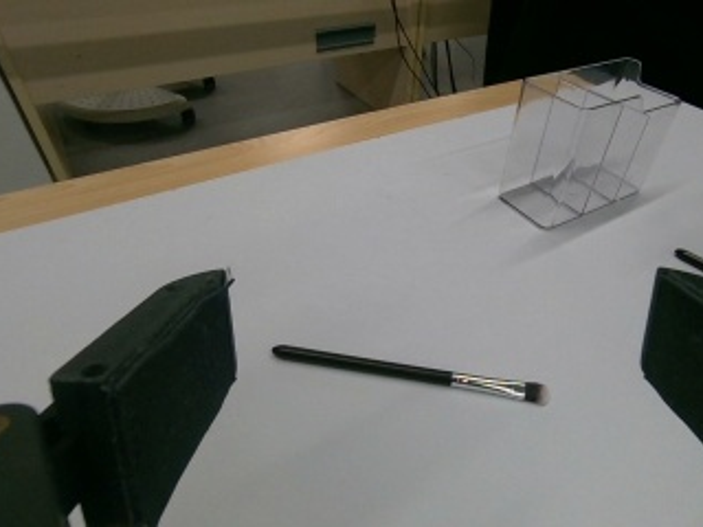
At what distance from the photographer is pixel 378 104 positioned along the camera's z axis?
6.314ft

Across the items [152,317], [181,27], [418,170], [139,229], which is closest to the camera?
[152,317]

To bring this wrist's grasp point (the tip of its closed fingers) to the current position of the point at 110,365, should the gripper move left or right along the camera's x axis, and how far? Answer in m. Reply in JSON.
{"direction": "left", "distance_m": 0.051}

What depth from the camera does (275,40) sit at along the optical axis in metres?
1.443

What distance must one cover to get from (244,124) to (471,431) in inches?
71.21

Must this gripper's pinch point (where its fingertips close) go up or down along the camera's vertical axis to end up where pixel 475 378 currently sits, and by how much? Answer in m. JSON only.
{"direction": "down", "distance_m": 0.057}

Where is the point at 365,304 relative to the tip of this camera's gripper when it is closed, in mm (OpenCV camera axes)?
(-9, 19, 196)

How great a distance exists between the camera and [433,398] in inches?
9.99

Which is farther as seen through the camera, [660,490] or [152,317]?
[660,490]

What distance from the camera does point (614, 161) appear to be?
35.1cm

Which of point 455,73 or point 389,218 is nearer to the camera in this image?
point 389,218

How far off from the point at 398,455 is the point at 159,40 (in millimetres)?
1375

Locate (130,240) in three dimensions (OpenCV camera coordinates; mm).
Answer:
(-160, -17, 360)

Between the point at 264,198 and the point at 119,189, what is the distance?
0.473 feet

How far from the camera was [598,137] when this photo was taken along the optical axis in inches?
12.72

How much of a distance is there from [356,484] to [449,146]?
0.348 metres

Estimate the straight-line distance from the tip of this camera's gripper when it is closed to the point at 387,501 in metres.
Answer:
0.143

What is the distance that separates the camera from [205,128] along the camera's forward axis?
1.838 m

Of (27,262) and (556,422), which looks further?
(27,262)

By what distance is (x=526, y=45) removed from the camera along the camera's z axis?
51.65 inches

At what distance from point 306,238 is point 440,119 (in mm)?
286

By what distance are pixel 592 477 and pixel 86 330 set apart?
289 millimetres

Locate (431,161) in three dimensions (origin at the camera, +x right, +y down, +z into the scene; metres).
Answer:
(0.076, -0.097, 0.447)

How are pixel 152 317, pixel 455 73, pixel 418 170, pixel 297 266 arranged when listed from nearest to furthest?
pixel 152 317
pixel 297 266
pixel 418 170
pixel 455 73

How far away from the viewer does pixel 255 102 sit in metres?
2.023

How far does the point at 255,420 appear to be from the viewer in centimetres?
24.7

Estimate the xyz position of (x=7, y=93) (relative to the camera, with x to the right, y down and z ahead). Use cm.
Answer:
(-81.1, -40.3, 118.9)
